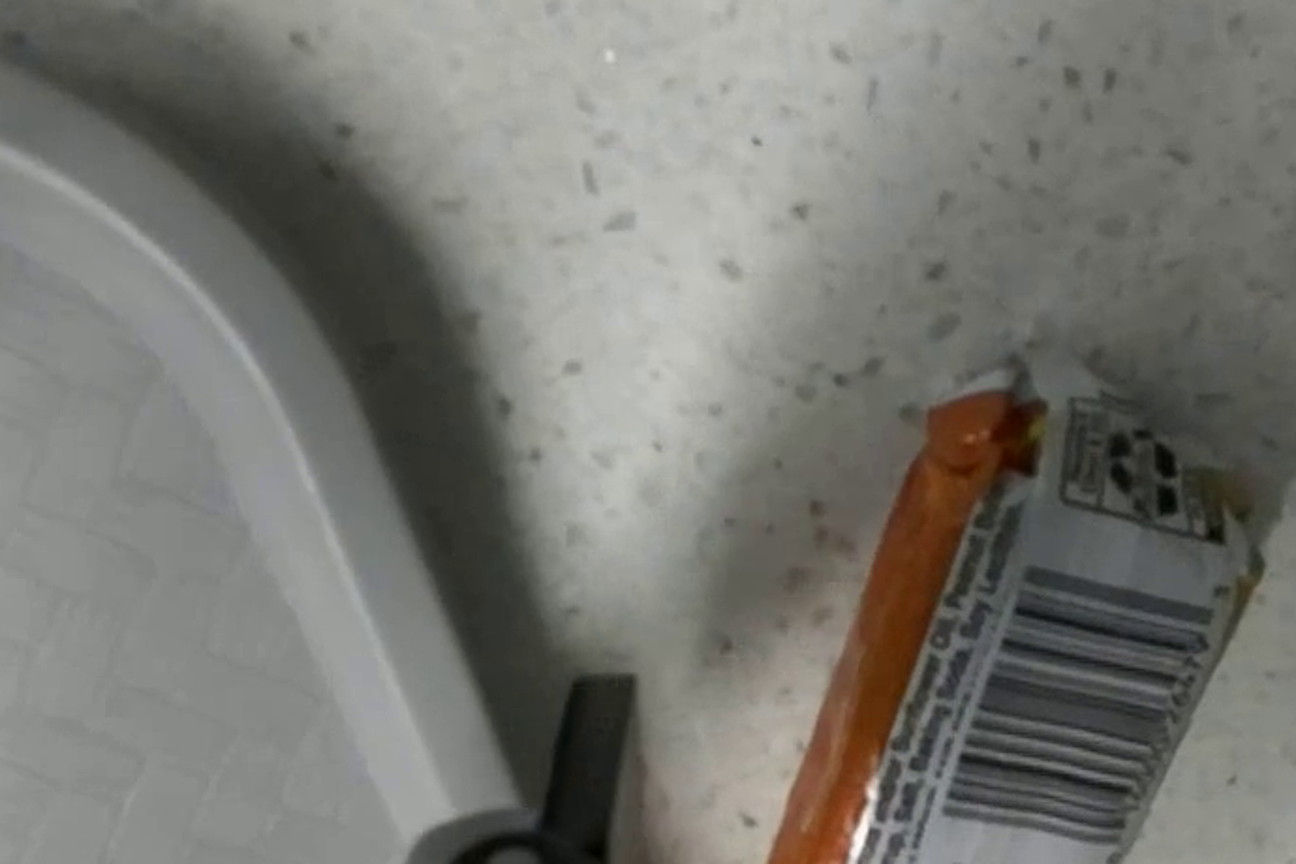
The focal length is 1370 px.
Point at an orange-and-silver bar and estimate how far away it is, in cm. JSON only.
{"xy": [1037, 694], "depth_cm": 16.0}
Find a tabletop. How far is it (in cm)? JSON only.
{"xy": [759, 186], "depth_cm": 16.1}
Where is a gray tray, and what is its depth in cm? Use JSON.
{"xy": [335, 508], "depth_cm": 14.9}
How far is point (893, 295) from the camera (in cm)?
16.8
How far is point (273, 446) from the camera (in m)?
0.151
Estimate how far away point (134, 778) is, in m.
0.173
